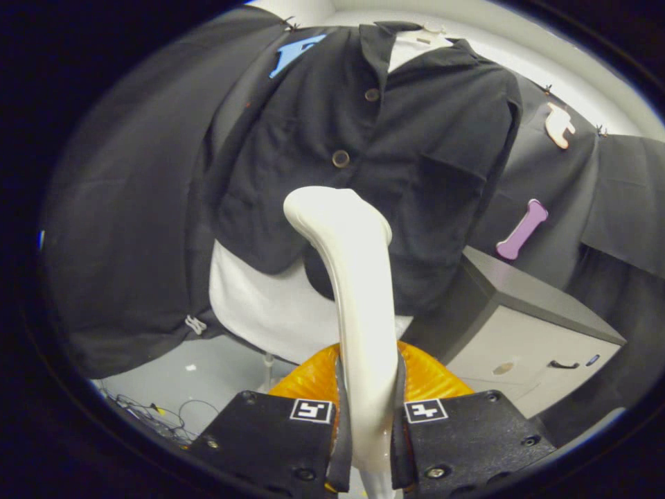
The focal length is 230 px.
From the camera's viewpoint, is the point at <330, 372> closer in than the point at <217, 202>? Reply YES or NO.
YES
From the camera's viewpoint, is the point at <341, 145> closer in than the point at <214, 361>? Reply YES or NO.
YES
From the camera's viewpoint, is the point at <485, 359> closer in than the point at <236, 362>? Reply YES or NO.
YES
The point at <497, 250> is how far from the camera?
70.4 cm
Please determine how far apart the point at <330, 372> and the point at <341, 145> are.
27.3 cm
Could you tell me how far apart the point at <217, 202> and the point at <497, 250> really are?
90.1 cm
